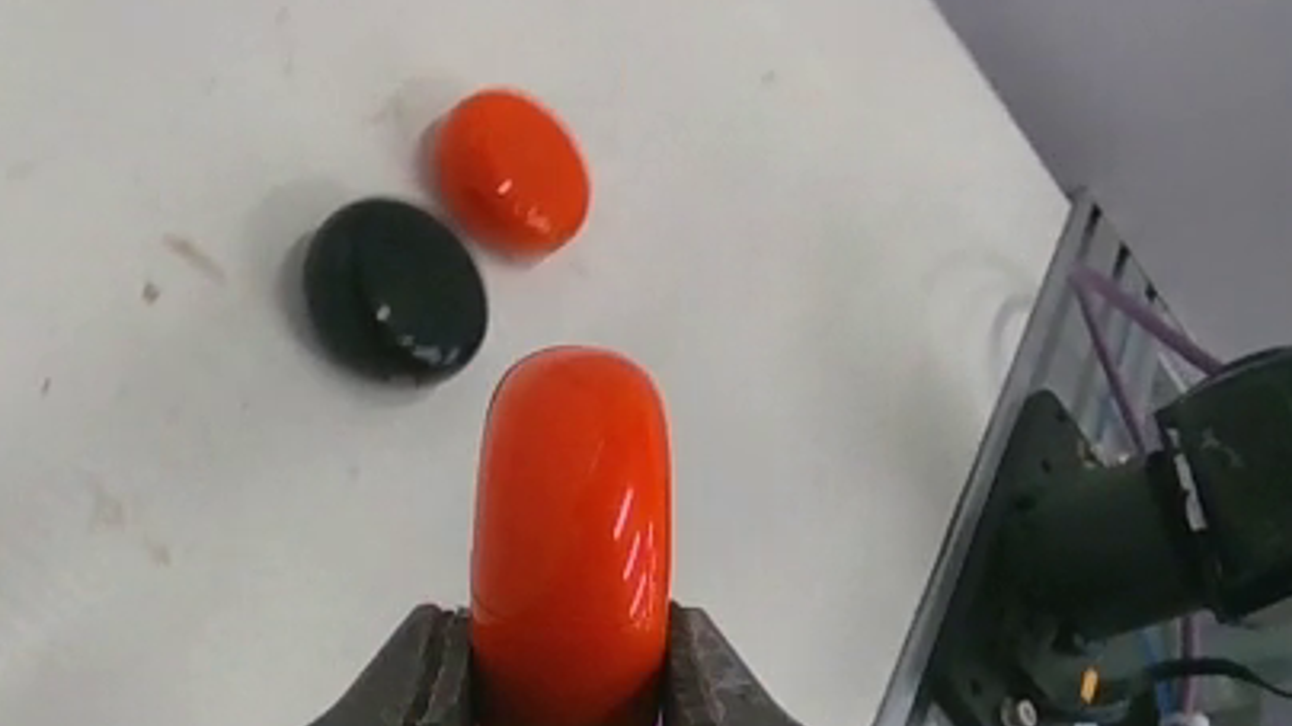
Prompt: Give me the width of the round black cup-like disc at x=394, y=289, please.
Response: About 4.4 centimetres

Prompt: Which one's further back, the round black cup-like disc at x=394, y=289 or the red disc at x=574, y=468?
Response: The round black cup-like disc

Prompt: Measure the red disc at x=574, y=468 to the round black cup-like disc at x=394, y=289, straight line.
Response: About 18.8 centimetres

